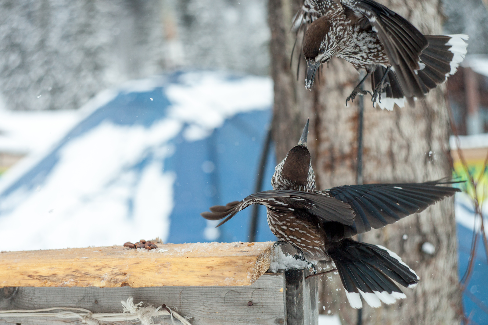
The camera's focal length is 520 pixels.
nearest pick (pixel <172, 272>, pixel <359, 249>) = Pixel <172, 272>
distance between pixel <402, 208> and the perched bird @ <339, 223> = 72 mm
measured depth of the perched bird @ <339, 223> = 588 mm
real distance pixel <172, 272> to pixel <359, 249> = 231 mm
